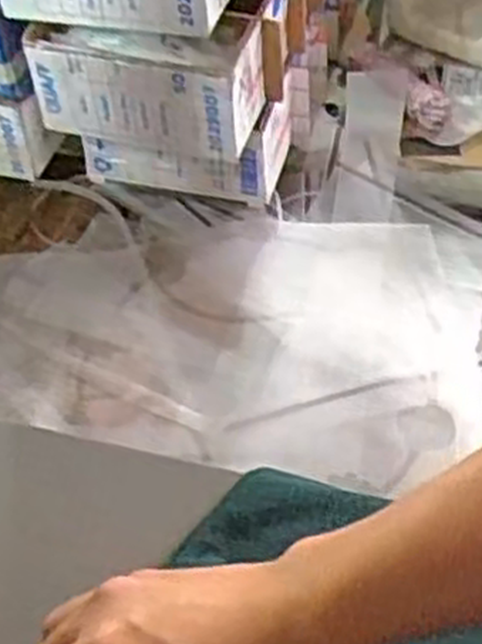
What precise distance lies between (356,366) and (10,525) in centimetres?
28.9

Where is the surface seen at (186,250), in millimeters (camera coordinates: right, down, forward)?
(-43, -58, 797)

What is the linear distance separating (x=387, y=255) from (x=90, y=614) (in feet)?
1.498

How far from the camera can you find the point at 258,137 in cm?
74.3

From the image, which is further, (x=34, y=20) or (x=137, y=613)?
(x=34, y=20)

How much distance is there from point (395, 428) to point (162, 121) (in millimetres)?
276

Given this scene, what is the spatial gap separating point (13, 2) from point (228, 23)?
0.486ft

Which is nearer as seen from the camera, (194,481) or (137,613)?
(137,613)

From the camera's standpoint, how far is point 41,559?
50.6 cm

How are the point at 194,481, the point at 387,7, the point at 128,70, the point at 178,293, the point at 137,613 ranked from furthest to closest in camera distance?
the point at 387,7 → the point at 178,293 → the point at 128,70 → the point at 194,481 → the point at 137,613

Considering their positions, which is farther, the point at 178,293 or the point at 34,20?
the point at 178,293

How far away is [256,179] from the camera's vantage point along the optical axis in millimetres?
764

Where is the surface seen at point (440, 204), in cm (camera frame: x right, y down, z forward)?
(17.0, -10.1, 81.0)

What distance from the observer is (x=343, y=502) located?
506mm

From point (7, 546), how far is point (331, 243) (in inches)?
14.99

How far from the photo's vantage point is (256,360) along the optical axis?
71.4cm

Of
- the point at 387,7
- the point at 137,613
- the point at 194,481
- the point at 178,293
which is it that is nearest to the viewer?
the point at 137,613

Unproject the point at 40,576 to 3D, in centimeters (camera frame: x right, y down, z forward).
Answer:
(-10.2, 13.0, 50.3)

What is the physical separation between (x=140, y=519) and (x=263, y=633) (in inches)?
6.10

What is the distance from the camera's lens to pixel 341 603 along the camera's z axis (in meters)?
0.370

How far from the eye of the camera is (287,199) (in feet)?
2.699

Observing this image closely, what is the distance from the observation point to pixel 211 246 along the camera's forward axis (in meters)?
0.797

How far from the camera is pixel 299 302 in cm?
74.2
